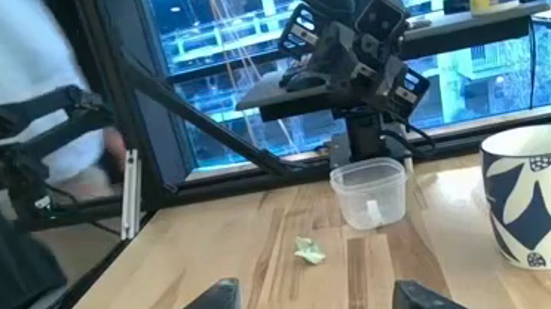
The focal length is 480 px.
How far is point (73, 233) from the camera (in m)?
0.722
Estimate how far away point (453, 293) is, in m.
0.402
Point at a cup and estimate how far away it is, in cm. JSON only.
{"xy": [538, 156], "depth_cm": 36.7}
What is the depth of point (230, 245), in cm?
59.2
